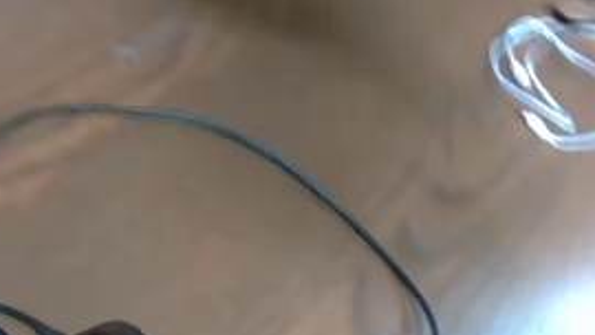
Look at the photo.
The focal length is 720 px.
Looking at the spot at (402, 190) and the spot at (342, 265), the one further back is the spot at (402, 190).
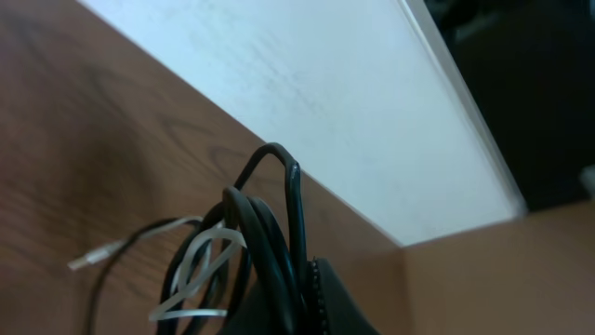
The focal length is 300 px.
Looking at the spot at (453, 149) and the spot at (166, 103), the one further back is the spot at (453, 149).
